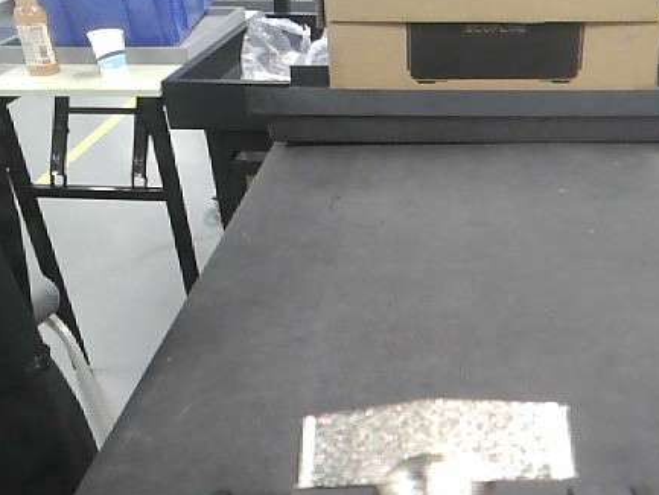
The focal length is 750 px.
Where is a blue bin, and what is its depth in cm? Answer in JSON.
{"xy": [155, 19], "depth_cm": 159.3}
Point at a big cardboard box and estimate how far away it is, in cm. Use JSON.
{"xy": [396, 38], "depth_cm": 102.6}
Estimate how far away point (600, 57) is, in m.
1.015
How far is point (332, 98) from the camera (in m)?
1.043
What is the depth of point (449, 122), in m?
1.056
